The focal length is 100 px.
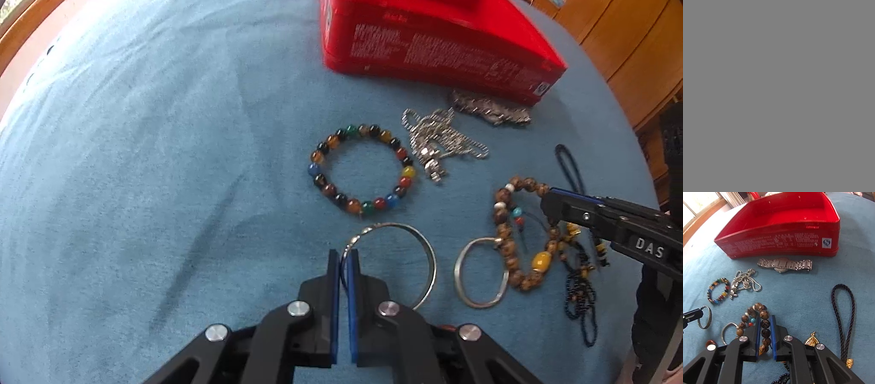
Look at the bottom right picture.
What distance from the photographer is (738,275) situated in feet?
0.646

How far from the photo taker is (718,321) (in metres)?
0.167

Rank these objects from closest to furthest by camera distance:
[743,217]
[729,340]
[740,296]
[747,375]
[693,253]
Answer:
1. [747,375]
2. [729,340]
3. [740,296]
4. [743,217]
5. [693,253]

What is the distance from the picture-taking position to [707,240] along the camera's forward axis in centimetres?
40.3

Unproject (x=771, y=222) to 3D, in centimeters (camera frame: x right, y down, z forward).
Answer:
(-1.5, -19.5, 26.3)

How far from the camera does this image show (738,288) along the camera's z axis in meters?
0.185

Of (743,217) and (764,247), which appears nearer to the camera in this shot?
(764,247)

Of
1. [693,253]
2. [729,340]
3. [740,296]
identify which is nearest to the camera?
[729,340]

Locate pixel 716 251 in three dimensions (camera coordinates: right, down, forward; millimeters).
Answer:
(-206, -126, 289)

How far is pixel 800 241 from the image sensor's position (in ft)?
0.490

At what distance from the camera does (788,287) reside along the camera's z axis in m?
0.157

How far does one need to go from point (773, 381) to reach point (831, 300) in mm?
137

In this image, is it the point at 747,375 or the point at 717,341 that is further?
the point at 717,341

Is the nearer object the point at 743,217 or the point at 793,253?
the point at 793,253

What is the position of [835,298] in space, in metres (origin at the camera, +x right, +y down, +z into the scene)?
(0.079, 0.014, 0.129)

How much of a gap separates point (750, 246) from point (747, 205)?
22.8cm

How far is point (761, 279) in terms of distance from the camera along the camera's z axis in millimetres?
179

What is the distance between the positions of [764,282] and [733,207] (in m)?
2.058

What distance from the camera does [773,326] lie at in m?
0.093

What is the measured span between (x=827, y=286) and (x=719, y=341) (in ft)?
0.666

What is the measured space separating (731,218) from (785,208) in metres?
0.178

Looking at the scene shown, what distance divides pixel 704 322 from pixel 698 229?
157.0 cm

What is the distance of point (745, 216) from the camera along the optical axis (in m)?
0.269
